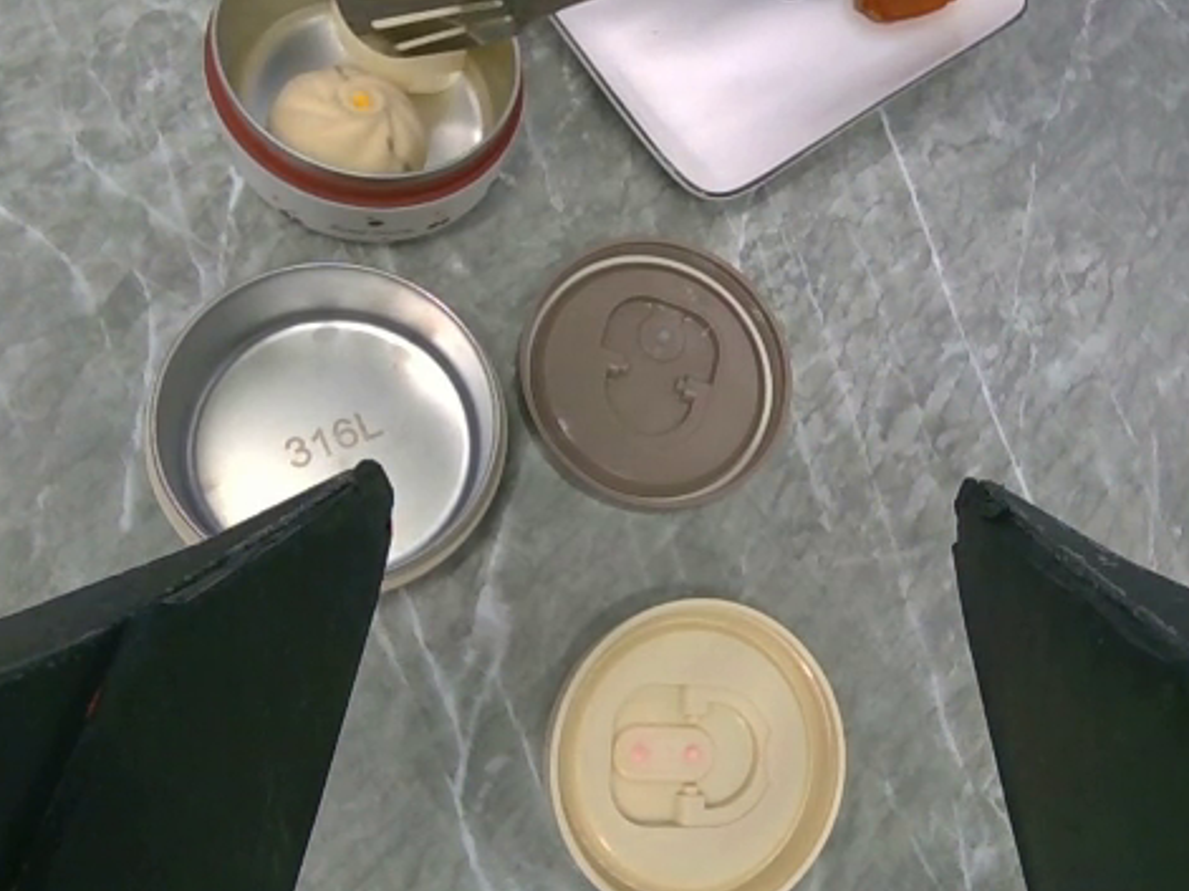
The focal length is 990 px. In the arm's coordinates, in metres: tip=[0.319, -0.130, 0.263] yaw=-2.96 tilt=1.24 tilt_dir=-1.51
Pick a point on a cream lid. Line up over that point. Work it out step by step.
Cream lid: at (695, 761)
Where the gripper would land: (482, 633)
Offset right in the picture ≈ 0.085 m
Offset up in the picture ≈ -0.045 m
Picture right, in the arm's axes = (cos(yaw), sin(yaw)) = (cos(-2.96), sin(-2.96)) = (-0.984, -0.181)
Picture up, in the arm's axes = (-sin(yaw), cos(yaw)) = (0.181, -0.984)
Move = offset right × picture right + offset up × picture up = 0.085 × (-0.984, -0.181) + (-0.045) × (0.181, -0.984) = (-0.092, 0.029) m
New position = tip + move = (0.319, -0.130) + (-0.092, 0.029) = (0.227, -0.101) m
Length of the move = √((-0.092)² + 0.029²) = 0.096 m
Lined up already (within 0.02 m)? 0.096 ≥ 0.02, so no
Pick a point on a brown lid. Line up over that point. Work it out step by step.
Brown lid: at (652, 374)
Where the gripper would land: (482, 633)
Offset right in the picture ≈ 0.062 m
Offset up in the picture ≈ 0.109 m
Picture right, in the arm's axes = (cos(yaw), sin(yaw)) = (cos(-2.96), sin(-2.96)) = (-0.984, -0.181)
Picture up, in the arm's axes = (-sin(yaw), cos(yaw)) = (0.181, -0.984)
Move = offset right × picture right + offset up × picture up = 0.062 × (-0.984, -0.181) + 0.109 × (0.181, -0.984) = (-0.041, -0.118) m
New position = tip + move = (0.319, -0.130) + (-0.041, -0.118) = (0.278, -0.248) m
Length of the move = √((-0.041)² + (-0.118)²) = 0.125 m
Lined up already (within 0.02 m)? 0.125 ≥ 0.02, so no
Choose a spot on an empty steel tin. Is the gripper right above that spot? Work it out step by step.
Empty steel tin: at (324, 425)
Where the gripper would land: (482, 633)
Offset right in the picture ≈ -0.065 m
Offset up in the picture ≈ 0.072 m
Picture right, in the arm's axes = (cos(yaw), sin(yaw)) = (cos(-2.96), sin(-2.96)) = (-0.984, -0.181)
Picture up, in the arm's axes = (-sin(yaw), cos(yaw)) = (0.181, -0.984)
Move = offset right × picture right + offset up × picture up = -0.065 × (-0.984, -0.181) + 0.072 × (0.181, -0.984) = (0.077, -0.059) m
New position = tip + move = (0.319, -0.130) + (0.077, -0.059) = (0.396, -0.189) m
Length of the move = √(0.077² + (-0.059)²) = 0.097 m
Lined up (within 0.02 m)? 0.097 ≥ 0.02, so no
